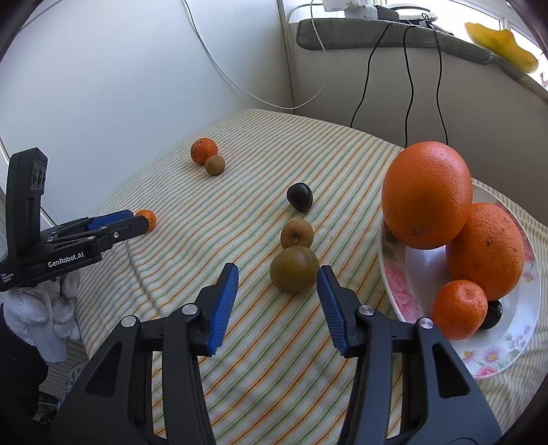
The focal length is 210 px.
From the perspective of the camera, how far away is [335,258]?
0.156m

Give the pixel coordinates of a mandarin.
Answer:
[459, 310]

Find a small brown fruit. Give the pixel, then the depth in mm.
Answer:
(214,165), 248 mm

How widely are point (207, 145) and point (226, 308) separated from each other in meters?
0.237

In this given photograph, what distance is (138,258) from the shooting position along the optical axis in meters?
0.177

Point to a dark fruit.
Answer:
(493, 313)

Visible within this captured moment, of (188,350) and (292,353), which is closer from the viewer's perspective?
(188,350)

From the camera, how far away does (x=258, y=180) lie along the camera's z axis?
23.5cm

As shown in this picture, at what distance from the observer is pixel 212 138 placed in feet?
1.094

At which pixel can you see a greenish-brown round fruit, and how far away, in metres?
(294, 269), 0.129 metres

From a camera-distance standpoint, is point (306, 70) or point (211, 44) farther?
point (306, 70)

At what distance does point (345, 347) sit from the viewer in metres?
0.061

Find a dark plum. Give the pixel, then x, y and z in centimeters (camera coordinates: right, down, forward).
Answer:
(300, 196), at (2.2, -1.8, 18.2)

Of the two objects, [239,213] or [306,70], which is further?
[306,70]

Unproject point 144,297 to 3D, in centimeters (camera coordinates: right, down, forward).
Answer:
(-11.4, 7.1, 14.8)

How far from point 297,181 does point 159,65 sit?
0.304m

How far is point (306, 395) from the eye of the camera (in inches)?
3.58

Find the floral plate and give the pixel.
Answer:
(497,356)

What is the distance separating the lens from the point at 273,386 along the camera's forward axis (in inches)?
3.86

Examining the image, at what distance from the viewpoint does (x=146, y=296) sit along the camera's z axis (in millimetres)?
149

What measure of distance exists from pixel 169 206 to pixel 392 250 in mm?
231

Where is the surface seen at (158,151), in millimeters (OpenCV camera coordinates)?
(-211, -117, 326)

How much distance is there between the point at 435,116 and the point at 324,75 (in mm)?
253
